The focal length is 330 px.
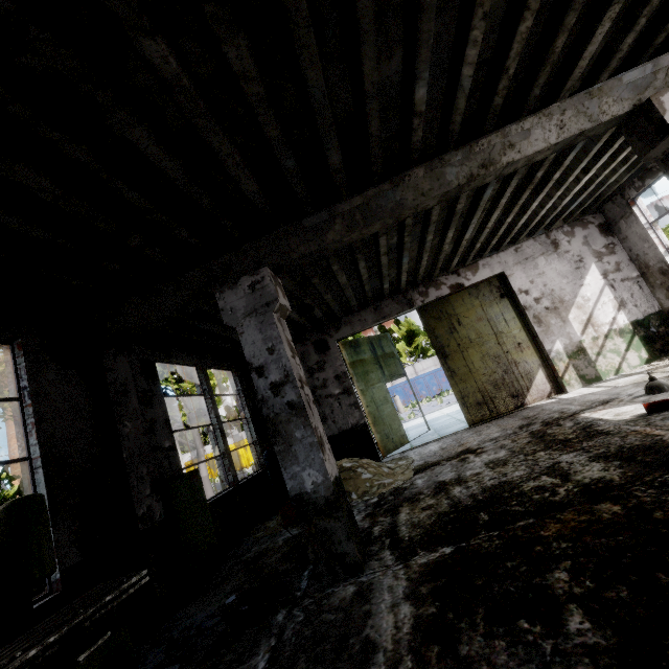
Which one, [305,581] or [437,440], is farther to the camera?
[437,440]

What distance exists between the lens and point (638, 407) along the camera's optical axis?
5.84m

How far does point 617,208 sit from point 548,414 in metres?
6.29

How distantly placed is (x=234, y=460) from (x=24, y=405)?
29.0 m

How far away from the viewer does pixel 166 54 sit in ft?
7.82

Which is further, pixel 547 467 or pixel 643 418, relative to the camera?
pixel 643 418

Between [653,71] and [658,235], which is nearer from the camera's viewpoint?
[653,71]

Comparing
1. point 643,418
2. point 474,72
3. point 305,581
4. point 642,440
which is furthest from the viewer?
point 643,418

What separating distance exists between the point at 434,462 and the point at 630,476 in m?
4.10

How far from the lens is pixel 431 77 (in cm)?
358

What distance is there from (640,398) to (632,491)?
4.02 m

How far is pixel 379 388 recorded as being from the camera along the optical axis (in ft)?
37.0

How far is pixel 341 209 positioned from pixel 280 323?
5.78 feet

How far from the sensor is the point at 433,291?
10.4 meters

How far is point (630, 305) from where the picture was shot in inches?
368

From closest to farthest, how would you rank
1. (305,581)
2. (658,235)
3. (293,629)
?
(293,629)
(305,581)
(658,235)

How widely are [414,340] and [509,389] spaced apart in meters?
28.6

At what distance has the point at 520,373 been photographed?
984 centimetres

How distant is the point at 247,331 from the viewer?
4488 millimetres

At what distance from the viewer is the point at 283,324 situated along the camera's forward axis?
15.8 ft

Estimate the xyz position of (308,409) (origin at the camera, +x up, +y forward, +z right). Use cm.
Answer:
(-96, 430, -33)

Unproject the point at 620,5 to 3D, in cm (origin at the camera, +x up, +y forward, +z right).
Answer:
(333, 339, 290)

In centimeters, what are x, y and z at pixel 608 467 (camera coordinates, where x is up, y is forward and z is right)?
(-161, 404, 332)
